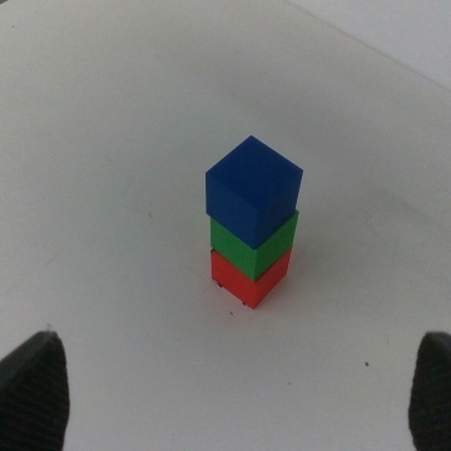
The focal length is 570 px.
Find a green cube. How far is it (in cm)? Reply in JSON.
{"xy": [252, 261], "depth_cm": 43.5}
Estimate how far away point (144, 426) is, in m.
0.453
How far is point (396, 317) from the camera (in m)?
0.501
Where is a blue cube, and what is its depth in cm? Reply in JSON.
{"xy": [254, 177], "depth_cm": 39.3}
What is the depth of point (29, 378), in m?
0.096
